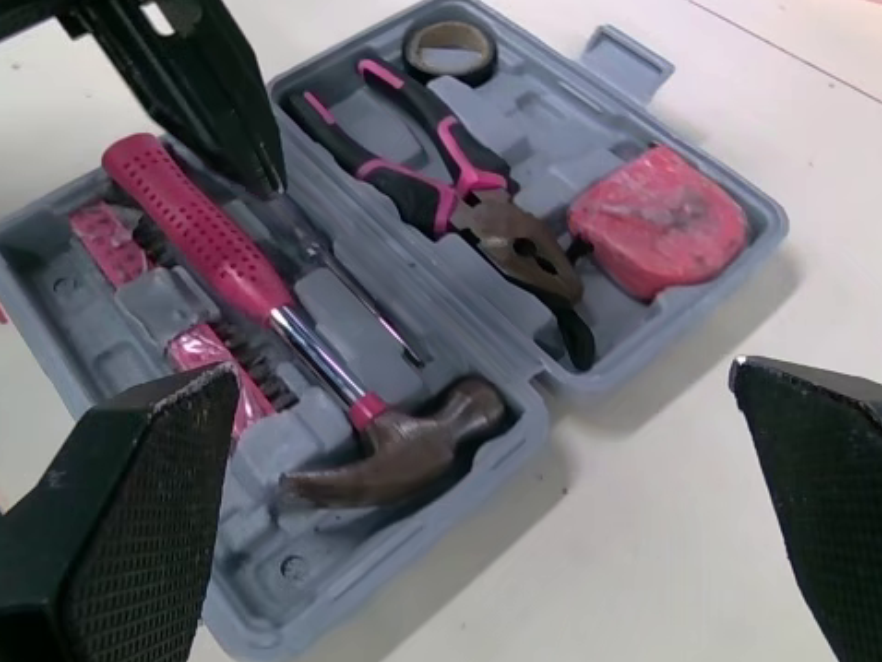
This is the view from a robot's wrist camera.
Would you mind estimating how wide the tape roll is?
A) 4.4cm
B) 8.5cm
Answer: A)
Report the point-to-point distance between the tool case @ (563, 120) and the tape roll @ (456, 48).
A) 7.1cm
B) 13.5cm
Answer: A)
